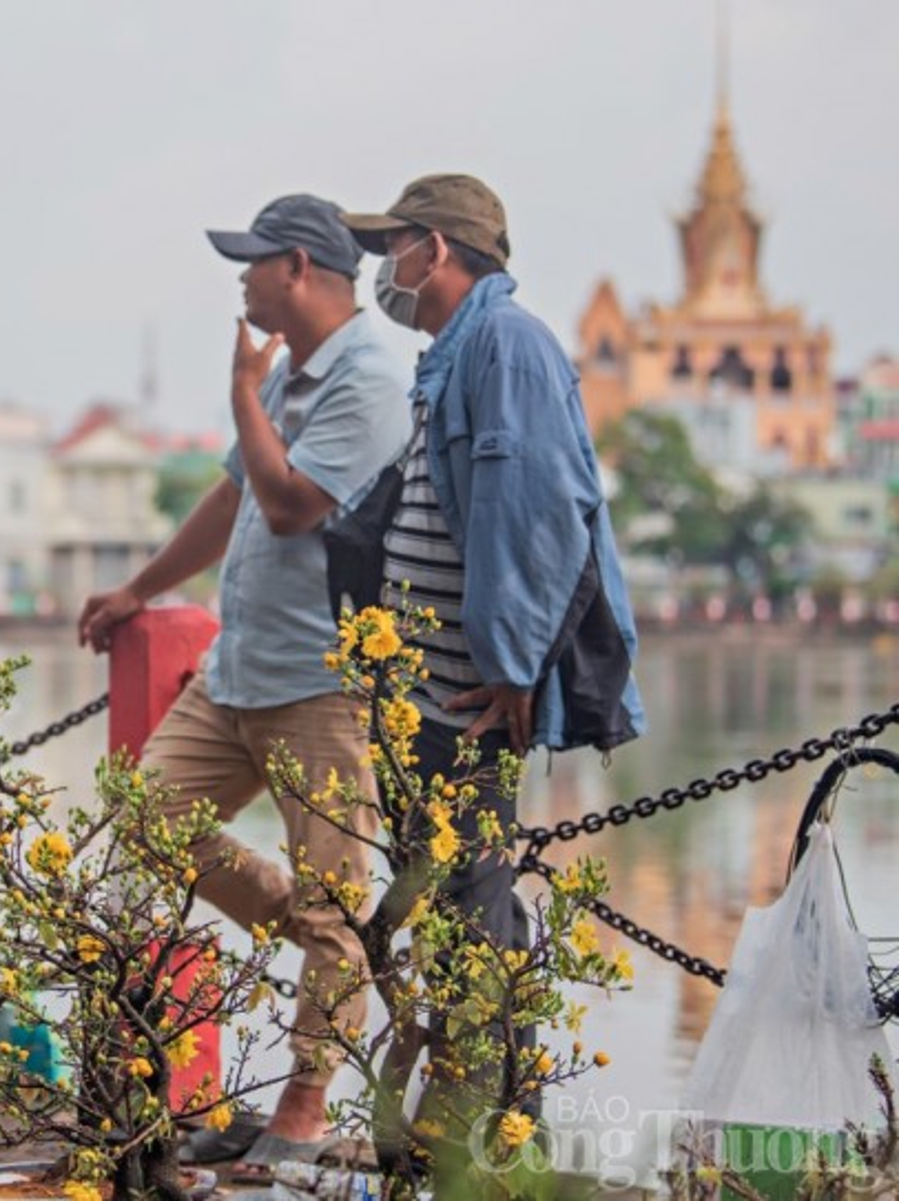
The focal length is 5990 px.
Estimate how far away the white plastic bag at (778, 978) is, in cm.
741.8
